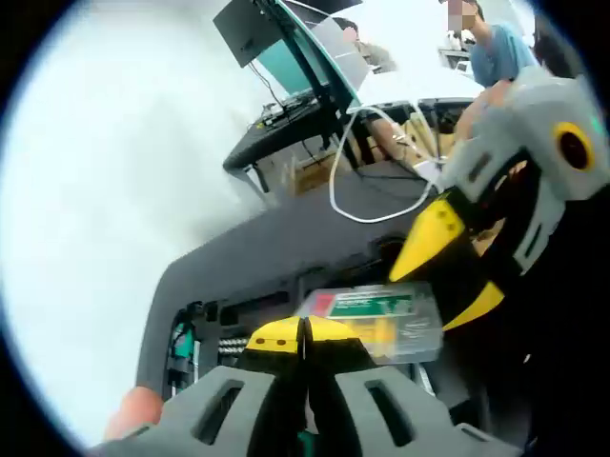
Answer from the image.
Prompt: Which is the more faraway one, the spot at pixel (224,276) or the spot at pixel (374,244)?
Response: spot at pixel (224,276)

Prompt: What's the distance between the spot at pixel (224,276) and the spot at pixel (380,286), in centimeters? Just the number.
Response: 26.2

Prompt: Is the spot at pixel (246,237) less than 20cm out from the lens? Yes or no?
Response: No

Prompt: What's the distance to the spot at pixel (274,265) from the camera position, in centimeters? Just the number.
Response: 27.8

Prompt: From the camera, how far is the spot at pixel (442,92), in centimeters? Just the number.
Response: 20.0

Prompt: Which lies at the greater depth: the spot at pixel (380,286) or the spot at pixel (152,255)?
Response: spot at pixel (152,255)

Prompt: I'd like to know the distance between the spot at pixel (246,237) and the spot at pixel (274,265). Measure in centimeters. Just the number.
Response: 11.9

